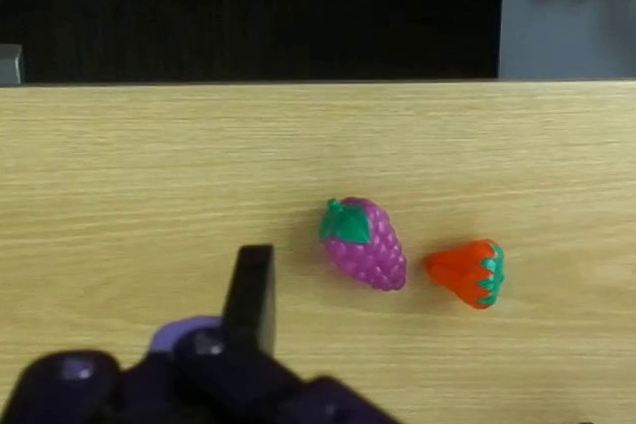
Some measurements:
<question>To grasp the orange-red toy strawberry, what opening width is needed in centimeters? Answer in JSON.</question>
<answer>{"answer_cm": 5.1}</answer>
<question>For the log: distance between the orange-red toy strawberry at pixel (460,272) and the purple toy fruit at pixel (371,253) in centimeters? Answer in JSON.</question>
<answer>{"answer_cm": 6.4}</answer>
